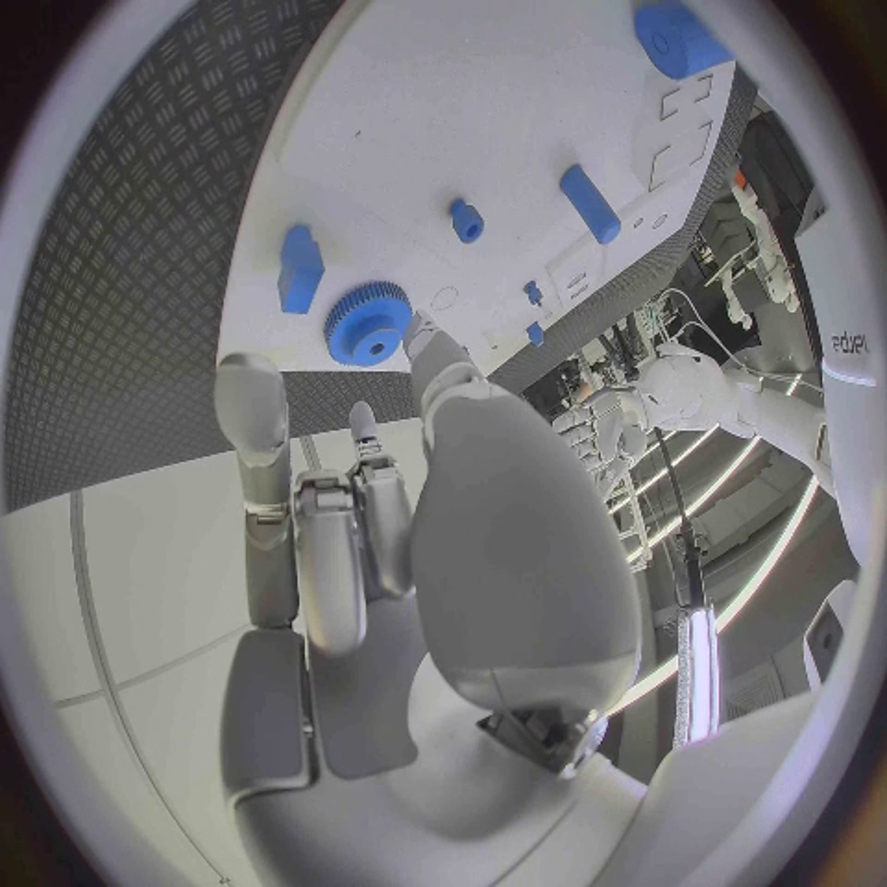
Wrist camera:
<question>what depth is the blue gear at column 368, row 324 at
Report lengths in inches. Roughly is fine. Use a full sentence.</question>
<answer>From where the picture was taken, the blue gear at column 368, row 324 is about 6 in away.</answer>
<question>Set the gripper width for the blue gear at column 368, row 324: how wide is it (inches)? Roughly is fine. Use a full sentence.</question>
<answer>The width across the blue gear at column 368, row 324 works out to 2 in.</answer>
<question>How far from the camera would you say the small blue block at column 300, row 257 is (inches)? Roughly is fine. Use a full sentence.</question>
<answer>In this image, the depth of the small blue block at column 300, row 257 is roughly 3 in.</answer>
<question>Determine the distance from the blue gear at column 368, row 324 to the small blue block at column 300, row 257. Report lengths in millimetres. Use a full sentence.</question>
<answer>The segment joining the blue gear at column 368, row 324 and the small blue block at column 300, row 257 has a length of 64 mm.</answer>
